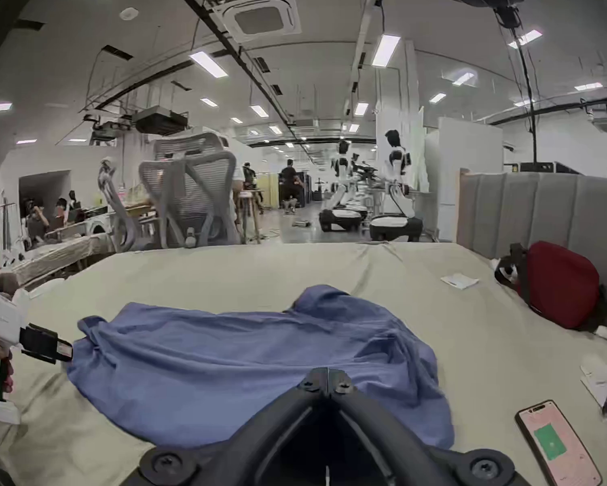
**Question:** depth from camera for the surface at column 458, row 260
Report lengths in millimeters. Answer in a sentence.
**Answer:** From the viewpoint of this photo, the surface at column 458, row 260 is 705 mm away.

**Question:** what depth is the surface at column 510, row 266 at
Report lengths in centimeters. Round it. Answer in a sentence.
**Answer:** The surface at column 510, row 266 lies at roughly 47 cm from the camera.

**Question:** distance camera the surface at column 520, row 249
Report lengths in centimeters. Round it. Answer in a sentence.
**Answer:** The surface at column 520, row 249 lies at roughly 40 cm from the camera.

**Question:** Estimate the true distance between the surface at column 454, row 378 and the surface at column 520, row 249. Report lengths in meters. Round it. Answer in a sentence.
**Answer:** A straight line from the surface at column 454, row 378 to the surface at column 520, row 249 would be 0.42 m long.

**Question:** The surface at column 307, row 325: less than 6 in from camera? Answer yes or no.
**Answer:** No.

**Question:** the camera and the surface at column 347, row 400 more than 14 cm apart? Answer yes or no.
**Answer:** No.

